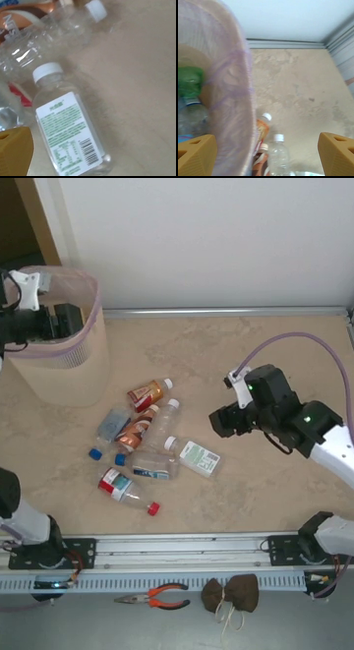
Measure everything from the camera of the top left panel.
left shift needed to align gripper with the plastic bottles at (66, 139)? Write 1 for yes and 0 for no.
1
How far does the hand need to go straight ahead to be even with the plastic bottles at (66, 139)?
The plastic bottles at (66, 139) is 11.4 cm ahead.
